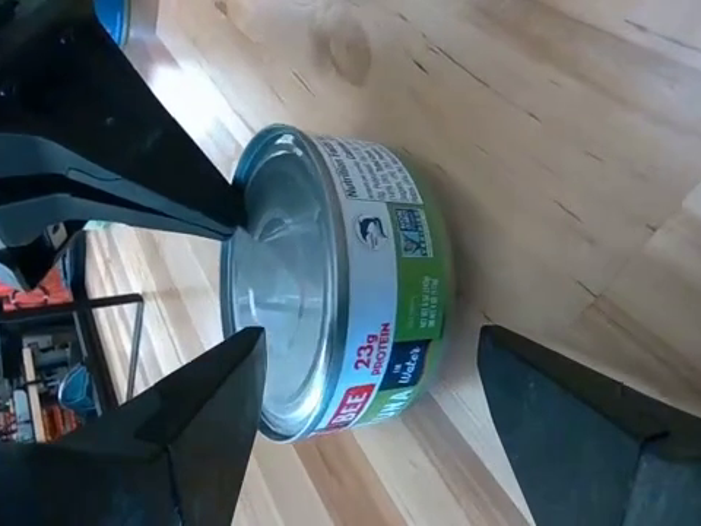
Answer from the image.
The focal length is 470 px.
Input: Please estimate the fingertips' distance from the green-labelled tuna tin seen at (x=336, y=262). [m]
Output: 0.023 metres
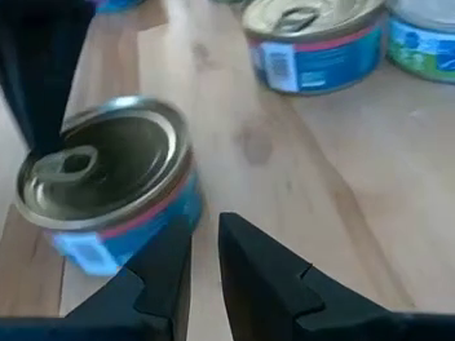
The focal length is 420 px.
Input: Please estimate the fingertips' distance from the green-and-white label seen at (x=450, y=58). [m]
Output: 0.187 metres
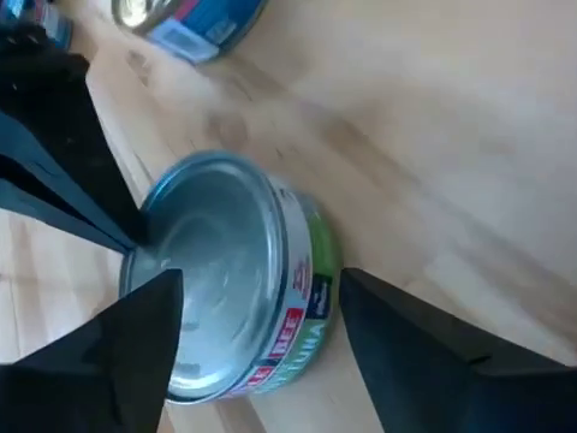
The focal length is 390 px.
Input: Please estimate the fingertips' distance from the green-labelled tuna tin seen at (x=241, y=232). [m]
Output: 0.022 metres
